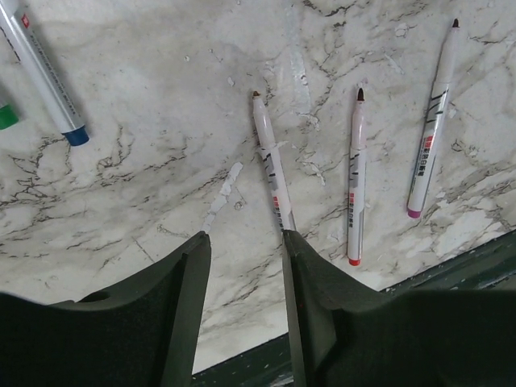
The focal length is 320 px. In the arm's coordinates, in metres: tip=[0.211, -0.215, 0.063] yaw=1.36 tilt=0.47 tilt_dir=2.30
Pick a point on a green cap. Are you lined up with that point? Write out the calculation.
Green cap: pixel (8, 116)
Where the gripper would land: (224, 190)
Gap right in the image: about -0.093 m
Gap up in the image: about 0.054 m
Image right, in the arm's axes = (cos(yaw), sin(yaw)) = (cos(1.36), sin(1.36)) = (0.209, 0.978)
Image up, in the arm's axes = (-sin(yaw), cos(yaw)) = (-0.978, 0.209)
Move = gap right * image right + gap up * image up = -0.093 * (0.209, 0.978) + 0.054 * (-0.978, 0.209) = (-0.072, -0.080) m
Goal = tip + move = (0.211, -0.215) + (-0.072, -0.080) = (0.139, -0.295) m
Length of the move = sqrt((-0.072)^2 + (-0.080)^2) = 0.108 m
Lined up (within 0.02 m)? 0.108 >= 0.02, so no
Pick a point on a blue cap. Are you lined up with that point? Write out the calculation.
Blue cap: pixel (77, 137)
Where the gripper would land: (224, 190)
Gap right in the image: about -0.068 m
Gap up in the image: about 0.043 m
Image right, in the arm's axes = (cos(yaw), sin(yaw)) = (cos(1.36), sin(1.36)) = (0.209, 0.978)
Image up, in the arm's axes = (-sin(yaw), cos(yaw)) = (-0.978, 0.209)
Move = gap right * image right + gap up * image up = -0.068 * (0.209, 0.978) + 0.043 * (-0.978, 0.209) = (-0.056, -0.058) m
Goal = tip + move = (0.211, -0.215) + (-0.056, -0.058) = (0.155, -0.273) m
Length of the move = sqrt((-0.056)^2 + (-0.058)^2) = 0.081 m
Lined up (within 0.02 m)? 0.081 >= 0.02, so no
